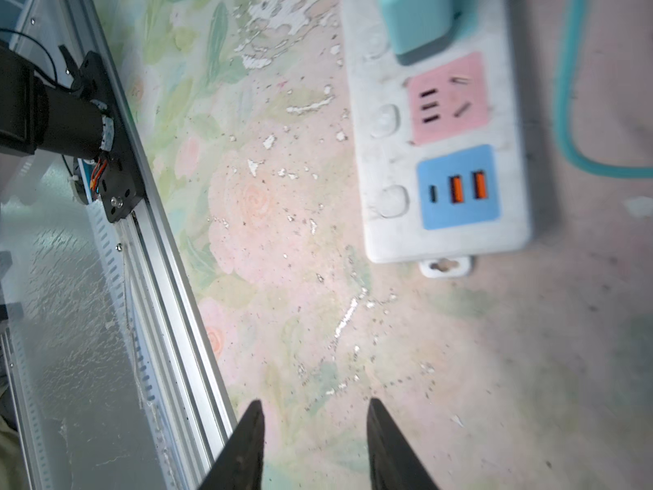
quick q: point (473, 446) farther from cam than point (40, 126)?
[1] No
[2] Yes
1
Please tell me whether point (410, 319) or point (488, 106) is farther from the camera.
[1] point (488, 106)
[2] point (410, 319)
2
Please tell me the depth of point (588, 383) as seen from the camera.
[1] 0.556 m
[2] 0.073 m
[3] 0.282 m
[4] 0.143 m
4
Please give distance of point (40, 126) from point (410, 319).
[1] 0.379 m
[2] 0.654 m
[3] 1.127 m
1
